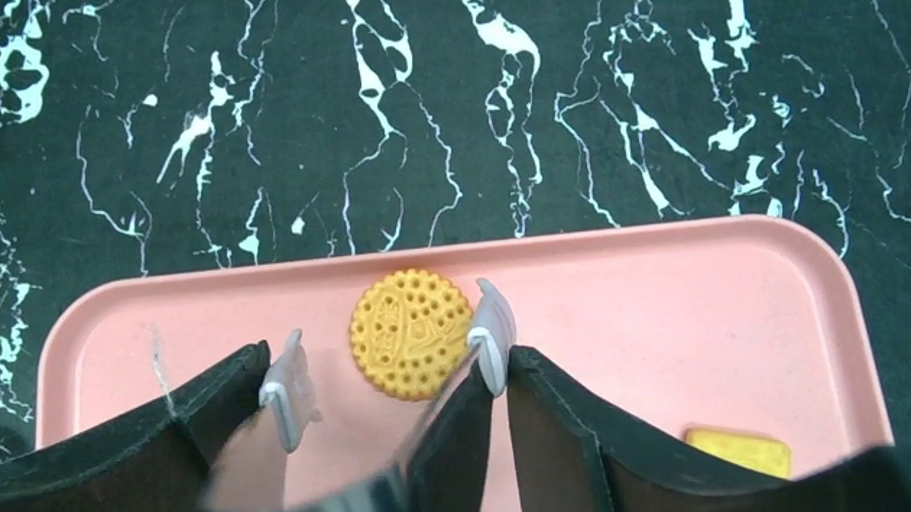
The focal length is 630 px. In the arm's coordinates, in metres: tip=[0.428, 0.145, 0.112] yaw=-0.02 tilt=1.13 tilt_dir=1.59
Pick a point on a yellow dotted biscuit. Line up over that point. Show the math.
Yellow dotted biscuit: at (409, 323)
Spot straight below the gripper: (412, 391)
Error right in the image ~ 0.000 m
Error up in the image ~ 0.025 m
Image right, in the arm's axes = (cos(yaw), sin(yaw)) = (cos(-0.02), sin(-0.02)) = (1.000, -0.020)
Image up, in the arm's axes = (-sin(yaw), cos(yaw)) = (0.020, 1.000)
Move = error right * image right + error up * image up = 0.000 * (1.000, -0.020) + 0.025 * (0.020, 1.000) = (0.001, 0.025) m
Goal = tip + move = (0.428, 0.145) + (0.001, 0.025) = (0.429, 0.170) m
Distance to move = sqrt(0.001**2 + 0.025**2) = 0.025 m
Lined up before the move (within 0.02 m)? 0.025 >= 0.02, so no
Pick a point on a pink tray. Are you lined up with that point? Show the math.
Pink tray: at (694, 314)
Spot straight below the gripper: (412, 391)
Error right in the image ~ 0.107 m
Error up in the image ~ 0.027 m
Image right, in the arm's axes = (cos(yaw), sin(yaw)) = (cos(-0.02), sin(-0.02)) = (1.000, -0.020)
Image up, in the arm's axes = (-sin(yaw), cos(yaw)) = (0.020, 1.000)
Move = error right * image right + error up * image up = 0.107 * (1.000, -0.020) + 0.027 * (0.020, 1.000) = (0.108, 0.025) m
Goal = tip + move = (0.428, 0.145) + (0.108, 0.025) = (0.536, 0.170) m
Distance to move = sqrt(0.108**2 + 0.025**2) = 0.111 m
Lined up (within 0.02 m)? 0.111 >= 0.02, so no
